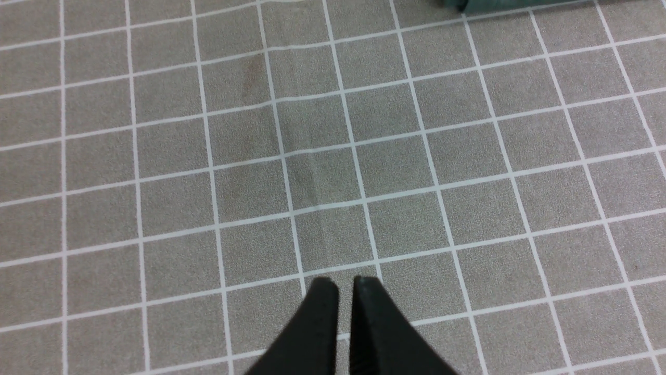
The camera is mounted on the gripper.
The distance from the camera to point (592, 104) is 32.0 centimeters.
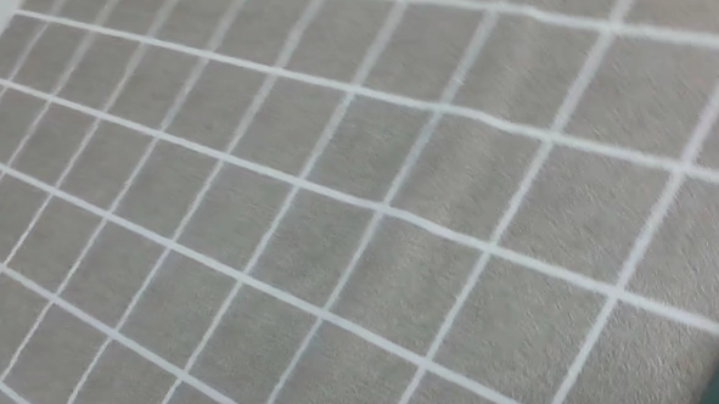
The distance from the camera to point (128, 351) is 43.3 centimeters.
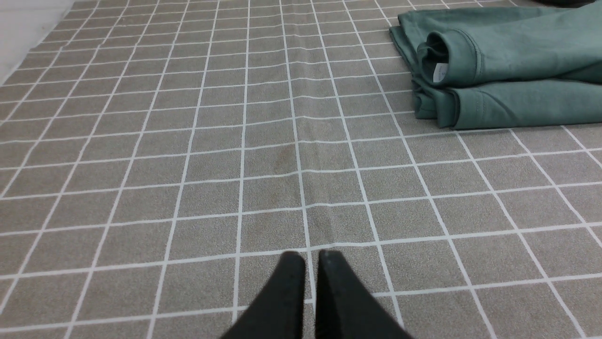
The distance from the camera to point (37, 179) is 35.9 centimeters.
